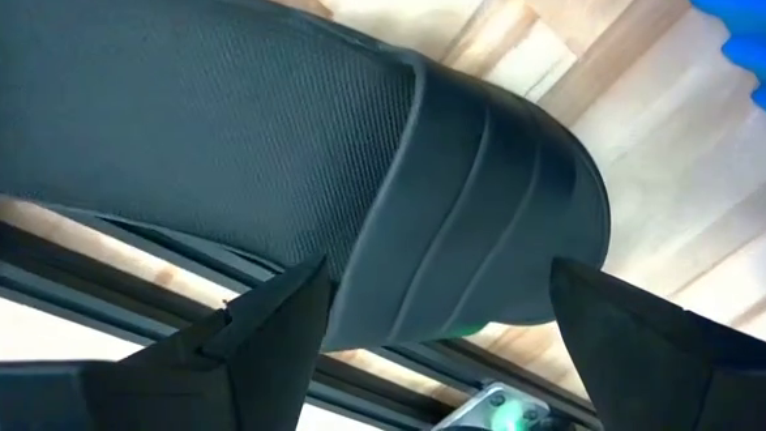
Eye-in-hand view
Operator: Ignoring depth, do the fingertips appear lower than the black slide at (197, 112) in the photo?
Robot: Yes
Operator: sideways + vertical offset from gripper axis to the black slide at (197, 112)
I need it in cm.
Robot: Left 7.7 cm; up 3.5 cm
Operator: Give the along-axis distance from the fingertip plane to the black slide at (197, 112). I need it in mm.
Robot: 41 mm
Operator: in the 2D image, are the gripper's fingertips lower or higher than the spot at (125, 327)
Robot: Higher
